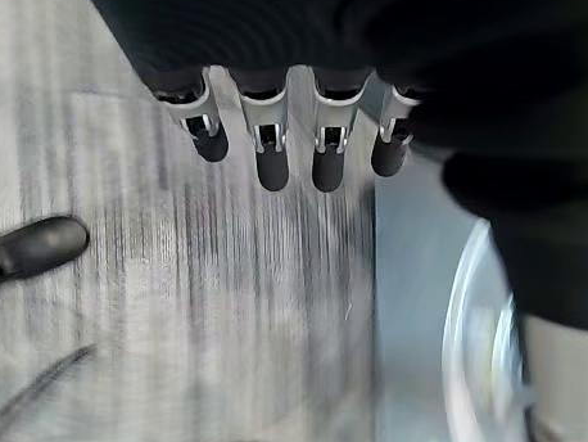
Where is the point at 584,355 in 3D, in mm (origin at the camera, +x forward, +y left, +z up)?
(63, -48, -22)

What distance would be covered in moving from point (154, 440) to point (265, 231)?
0.331m

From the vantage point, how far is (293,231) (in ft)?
2.081

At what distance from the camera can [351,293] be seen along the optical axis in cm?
65.6

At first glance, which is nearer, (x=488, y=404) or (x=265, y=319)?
(x=488, y=404)

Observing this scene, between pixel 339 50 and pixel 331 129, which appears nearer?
pixel 339 50

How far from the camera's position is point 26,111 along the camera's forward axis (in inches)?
21.20

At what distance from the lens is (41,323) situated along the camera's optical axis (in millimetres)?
524

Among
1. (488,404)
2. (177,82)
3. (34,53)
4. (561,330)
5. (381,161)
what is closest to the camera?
(561,330)

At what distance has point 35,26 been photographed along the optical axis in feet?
1.802

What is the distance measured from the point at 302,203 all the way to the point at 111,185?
0.898 feet

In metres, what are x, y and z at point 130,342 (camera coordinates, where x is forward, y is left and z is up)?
(0.550, 0.223, -0.167)

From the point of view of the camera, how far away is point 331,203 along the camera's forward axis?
2.170ft

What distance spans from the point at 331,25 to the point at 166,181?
545 mm

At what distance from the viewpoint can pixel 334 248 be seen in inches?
25.75

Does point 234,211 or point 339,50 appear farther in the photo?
point 234,211

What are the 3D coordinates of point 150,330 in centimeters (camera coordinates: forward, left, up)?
(55.9, 19.9, -15.4)

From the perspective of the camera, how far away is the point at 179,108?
142mm

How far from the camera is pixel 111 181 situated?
0.562m

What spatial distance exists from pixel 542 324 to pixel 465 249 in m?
0.436

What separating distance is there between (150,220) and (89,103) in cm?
17.1

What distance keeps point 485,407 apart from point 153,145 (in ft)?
1.771

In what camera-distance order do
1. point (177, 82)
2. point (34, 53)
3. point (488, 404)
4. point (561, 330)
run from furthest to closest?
point (34, 53) → point (488, 404) → point (177, 82) → point (561, 330)
